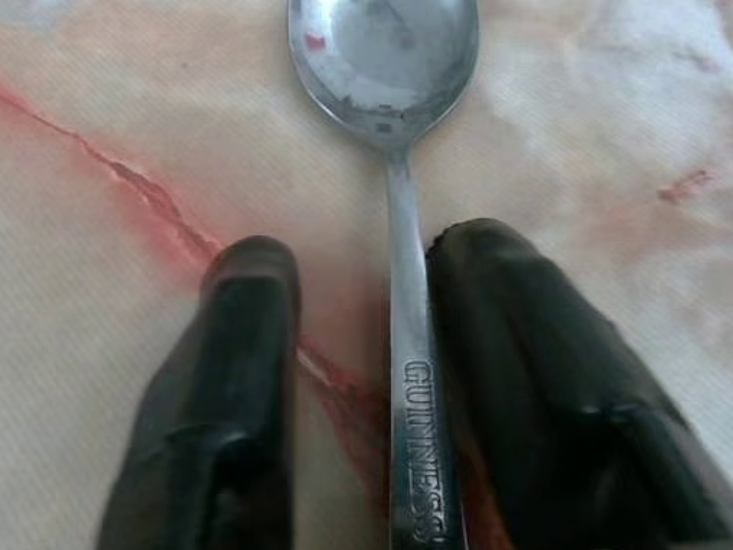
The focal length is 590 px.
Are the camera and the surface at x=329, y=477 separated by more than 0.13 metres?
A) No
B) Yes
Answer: A
